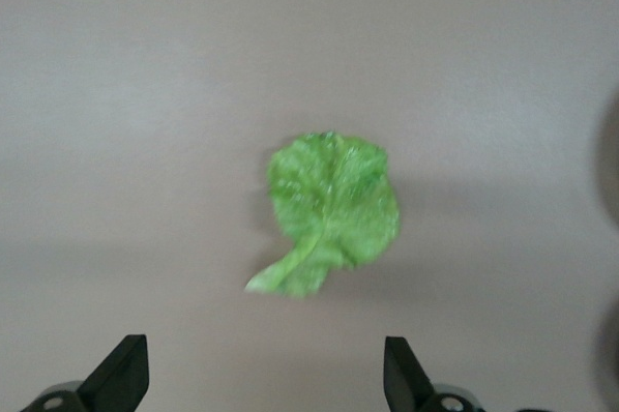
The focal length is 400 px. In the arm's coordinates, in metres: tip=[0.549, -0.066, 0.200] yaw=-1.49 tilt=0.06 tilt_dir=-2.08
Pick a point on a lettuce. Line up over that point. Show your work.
Lettuce: pixel (332, 197)
Where the gripper would land: (269, 247)
Error right in the image: about 0.057 m
Error up in the image: about 0.048 m
Image right, in the arm's axes = (cos(yaw), sin(yaw)) = (cos(-1.49), sin(-1.49)) = (0.081, -0.997)
Image up, in the arm's axes = (-sin(yaw), cos(yaw)) = (0.997, 0.081)
Move = error right * image right + error up * image up = 0.057 * (0.081, -0.997) + 0.048 * (0.997, 0.081) = (0.052, -0.053) m
Target = tip + move = (0.549, -0.066) + (0.052, -0.053) = (0.601, -0.119) m
Distance to move = sqrt(0.052^2 + (-0.053)^2) = 0.074 m
Already lined up (within 0.02 m)? 0.074 >= 0.02, so no
